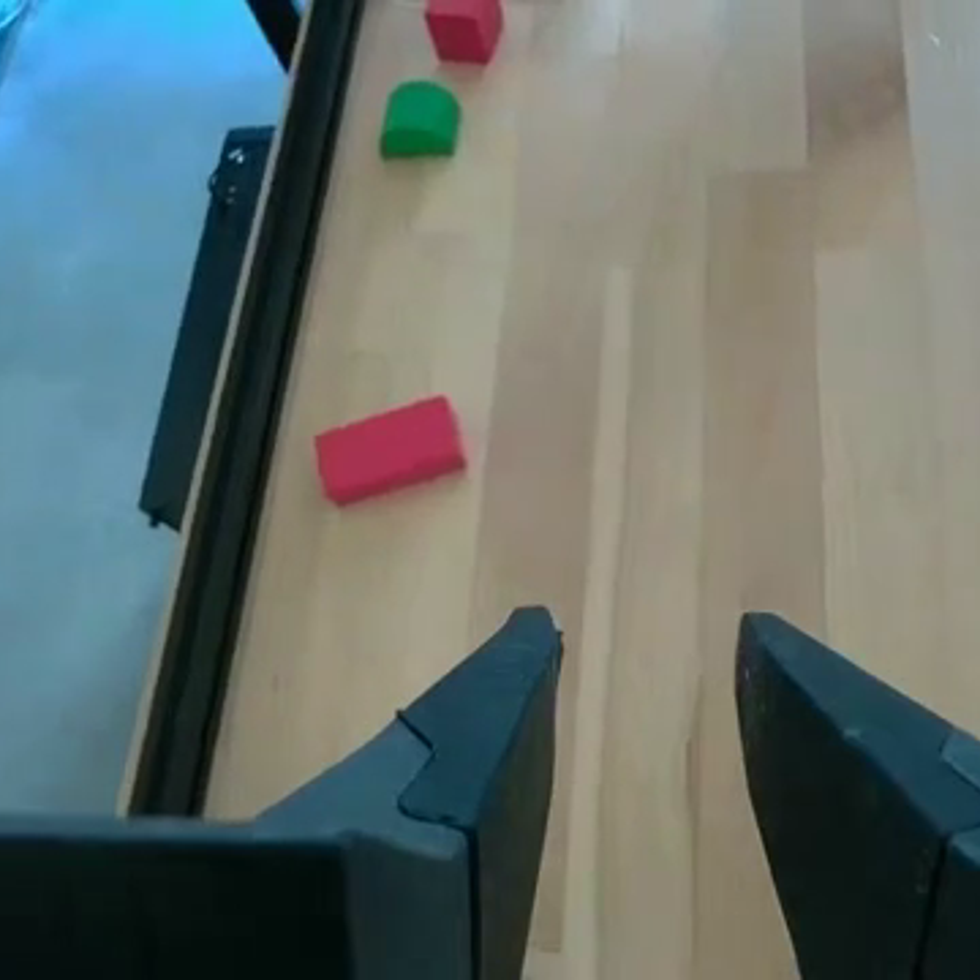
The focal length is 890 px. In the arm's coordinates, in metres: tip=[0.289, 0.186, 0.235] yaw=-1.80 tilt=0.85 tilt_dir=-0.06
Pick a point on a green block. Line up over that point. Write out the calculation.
Green block: pixel (417, 134)
Going straight down, the gripper lands at: (725, 853)
Offset right in the picture ≈ -0.123 m
Offset up in the picture ≈ 0.333 m
Picture right, in the arm's axes = (cos(yaw), sin(yaw)) = (cos(-1.80), sin(-1.80)) = (-0.227, -0.974)
Picture up, in the arm's axes = (-sin(yaw), cos(yaw)) = (0.974, -0.227)
Move = offset right * picture right + offset up * picture up = -0.123 * (-0.227, -0.974) + 0.333 * (0.974, -0.227) = (0.352, 0.044) m
Goal = tip + move = (0.289, 0.186) + (0.352, 0.044) = (0.641, 0.230) m
Distance to move = sqrt(0.352^2 + 0.044^2) = 0.355 m
Lined up to begin with (within 0.02 m)? 0.355 >= 0.02, so no
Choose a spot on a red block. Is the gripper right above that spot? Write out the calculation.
Red block: pixel (387, 450)
Going straight down, the gripper lands at: (725, 853)
Offset right in the picture ≈ -0.129 m
Offset up in the picture ≈ 0.160 m
Picture right, in the arm's axes = (cos(yaw), sin(yaw)) = (cos(-1.80), sin(-1.80)) = (-0.227, -0.974)
Picture up, in the arm's axes = (-sin(yaw), cos(yaw)) = (0.974, -0.227)
Move = offset right * picture right + offset up * picture up = -0.129 * (-0.227, -0.974) + 0.160 * (0.974, -0.227) = (0.185, 0.089) m
Goal = tip + move = (0.289, 0.186) + (0.185, 0.089) = (0.474, 0.275) m
Distance to move = sqrt(0.185^2 + 0.089^2) = 0.205 m
Lined up (within 0.02 m)? 0.205 >= 0.02, so no
